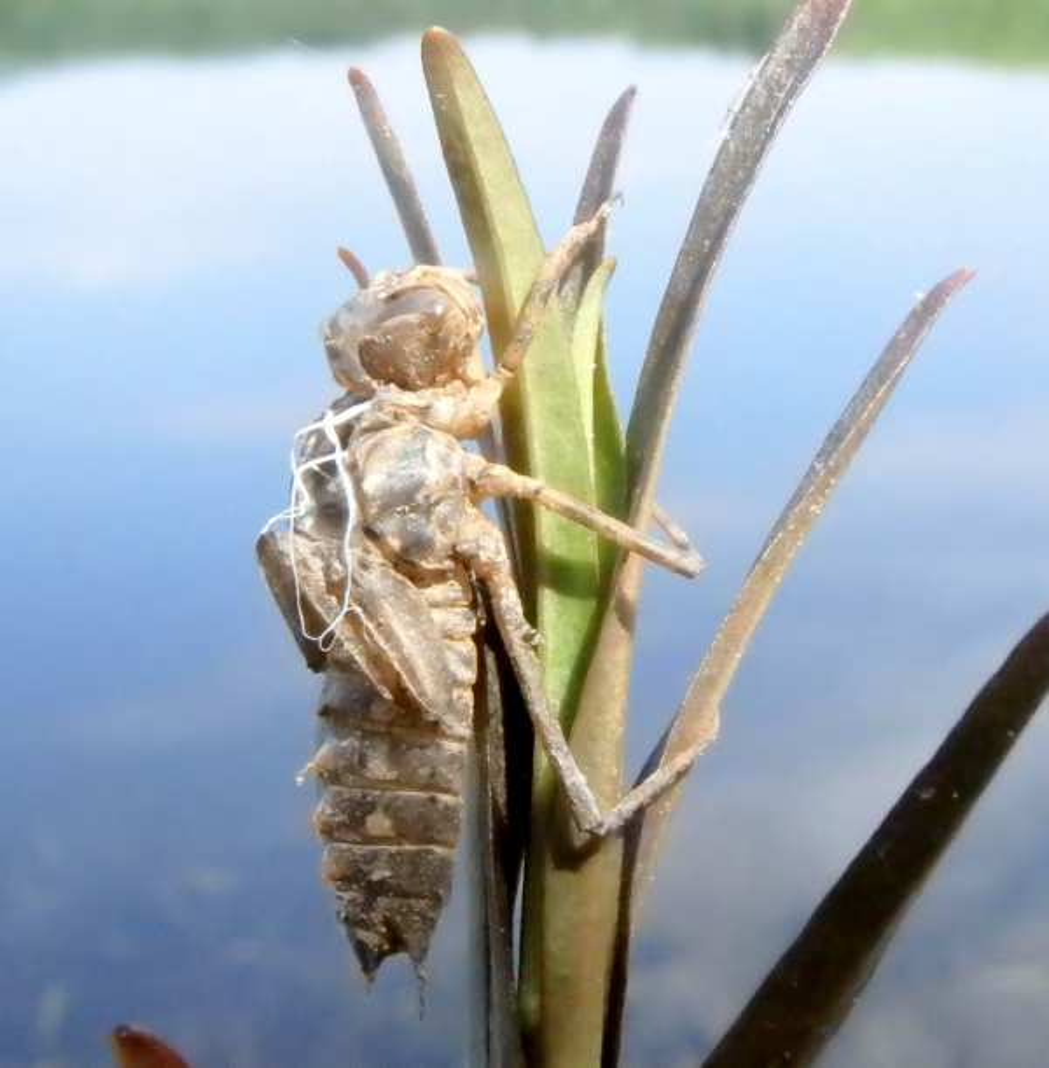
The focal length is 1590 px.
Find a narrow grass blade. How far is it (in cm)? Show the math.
Location: (785, 553)
Edge pixels: (639, 873), (953, 275)
Size in the image = sqrt((953 - 639)^2 + (873 - 275)^2) = 675 px
Physical size: about 2.1 cm
Distance = focal length * physical size / size in the image = 1590 * 2.1 / 675 = 4.9 cm
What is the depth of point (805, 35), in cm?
4.7
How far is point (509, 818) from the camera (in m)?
0.052
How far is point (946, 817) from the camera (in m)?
0.045
